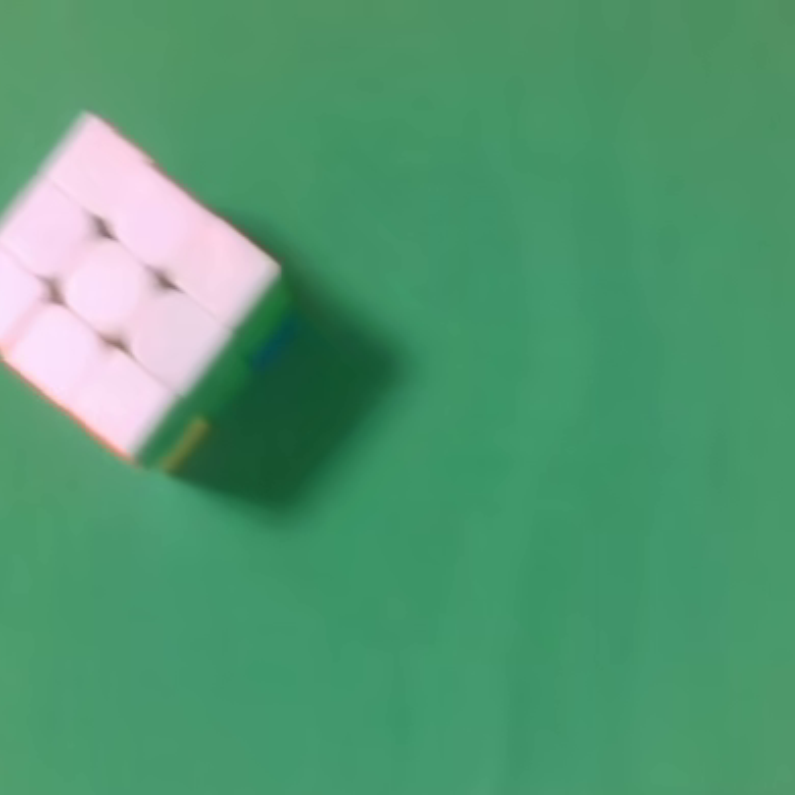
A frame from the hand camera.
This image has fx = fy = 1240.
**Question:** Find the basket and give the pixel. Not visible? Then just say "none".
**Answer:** none

**Question:** At which pixel can you see a cube, and how far away, in millimetres? Not visible? Then just say "none".
**Answer:** [113, 292], 288 mm

